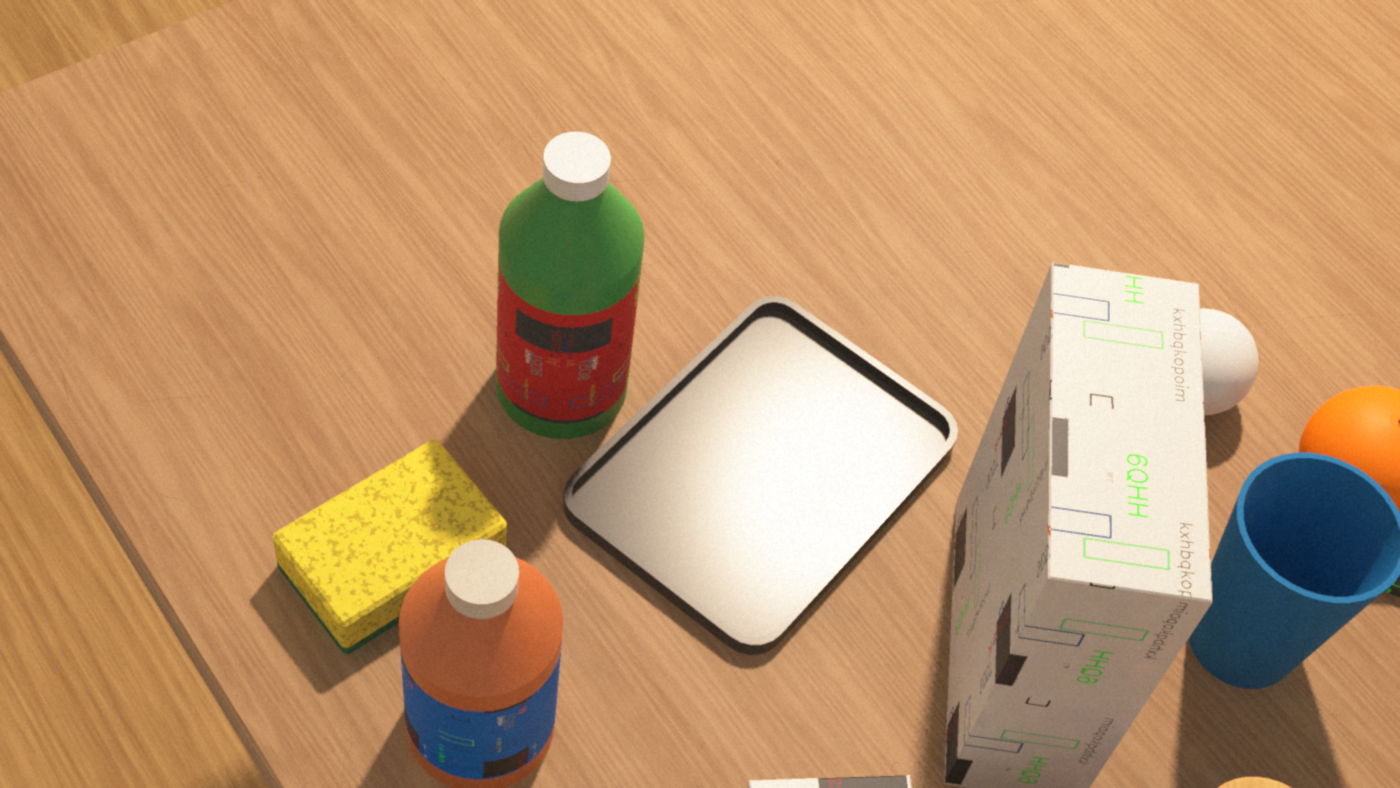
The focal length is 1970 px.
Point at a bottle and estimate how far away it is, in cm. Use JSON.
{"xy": [480, 667], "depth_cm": 81.7}
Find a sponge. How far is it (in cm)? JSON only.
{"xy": [382, 542], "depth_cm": 93.8}
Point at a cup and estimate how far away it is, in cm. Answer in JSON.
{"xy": [1308, 546], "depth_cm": 95.9}
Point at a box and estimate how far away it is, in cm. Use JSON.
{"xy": [1079, 532], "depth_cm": 77.4}
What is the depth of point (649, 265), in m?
1.086
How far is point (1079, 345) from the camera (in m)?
0.826
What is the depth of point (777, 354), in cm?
105.7
